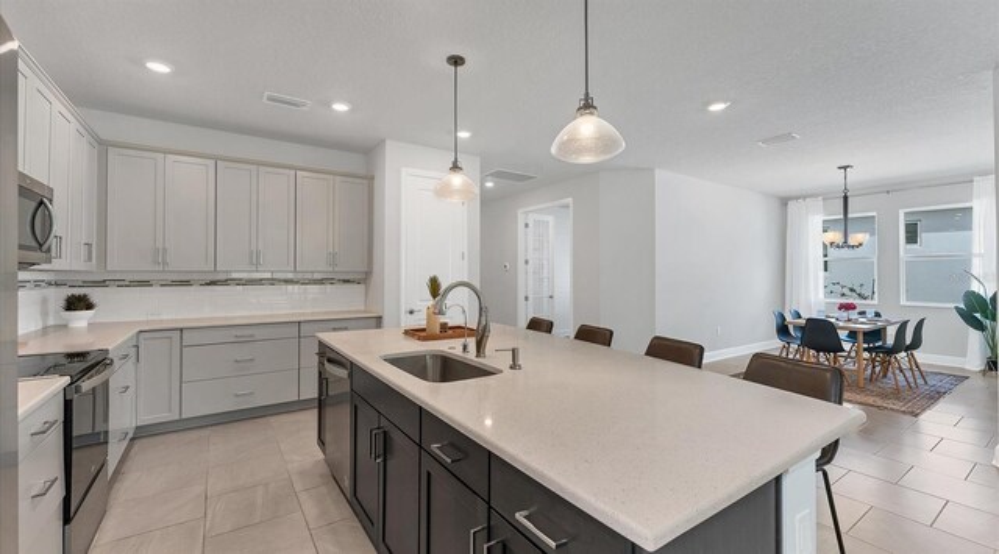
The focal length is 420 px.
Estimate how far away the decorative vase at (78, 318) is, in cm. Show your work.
Opposite edges: (62, 314), (95, 313)
Physical size ≈ 24.8 cm
Apparent size = √((95 − 62)² + (314 − 313)²) = 33 px
Depth = focal length × physical size ÷ apparent size = 420 × 24.8 ÷ 33 = 315.6 cm
